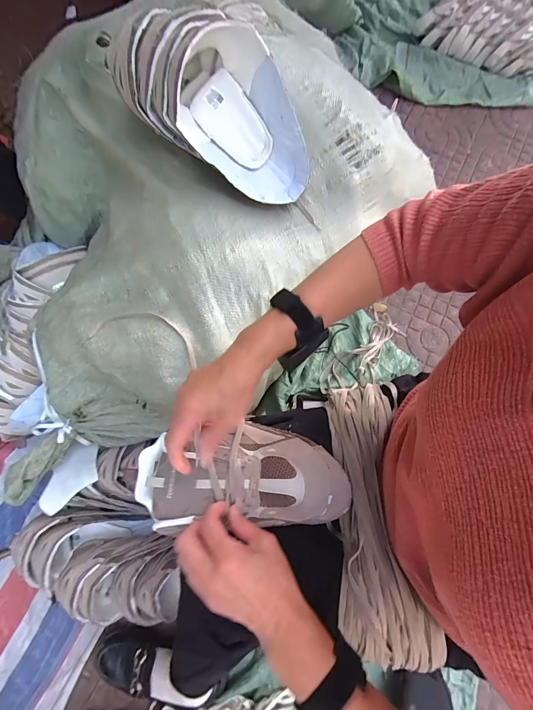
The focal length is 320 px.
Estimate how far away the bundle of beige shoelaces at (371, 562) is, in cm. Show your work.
Endpoints: (345, 388), (398, 669)
Physical span ≈ 37.3 cm
Apparent span = √((398 - 345)² + (669 - 388)²) = 286 px
Distance from the camera = focal length · physical span / apparent span = 320 · 37.3 / 286 = 41.7 cm
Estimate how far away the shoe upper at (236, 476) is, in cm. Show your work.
Endpoints: (134, 494), (347, 476)
Physical span ≈ 27.4 cm
Apparent span = √((347 - 134)² + (494 - 476)²) = 214 px
Distance from the camera = focal length · physical span / apparent span = 320 · 27.4 / 214 = 41.0 cm
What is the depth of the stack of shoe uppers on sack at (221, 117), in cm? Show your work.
Endpoints: (111, 42), (308, 182)
Physical span ≈ 38.3 cm
Apparent span = √((308 - 111)² + (182 - 42)²) = 242 px
Distance from the camera = focal length · physical span / apparent span = 320 · 38.3 / 242 = 50.6 cm
